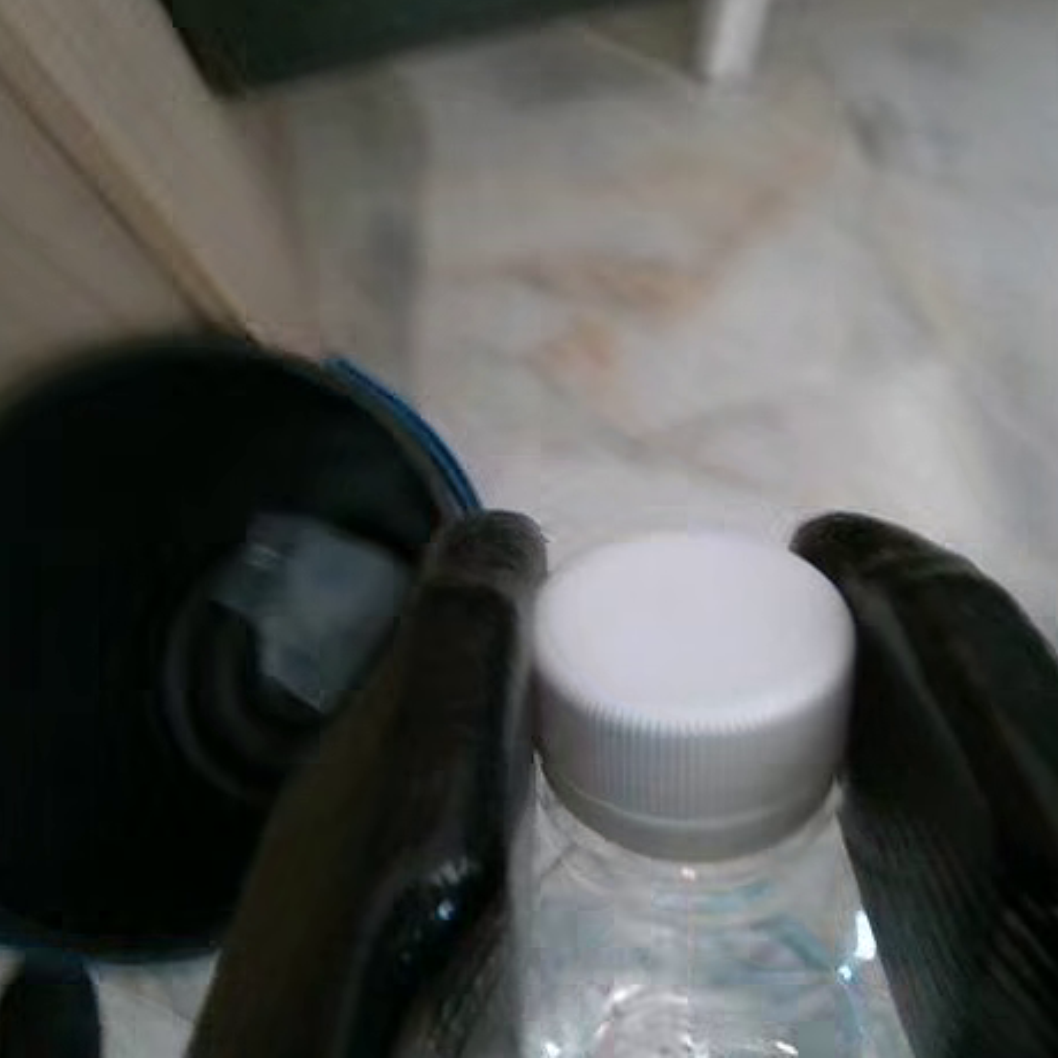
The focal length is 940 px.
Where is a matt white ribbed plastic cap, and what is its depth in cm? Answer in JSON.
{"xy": [695, 656], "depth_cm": 7.6}
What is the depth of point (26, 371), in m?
0.482
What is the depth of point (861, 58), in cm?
85.4
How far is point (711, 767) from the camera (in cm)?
7.2
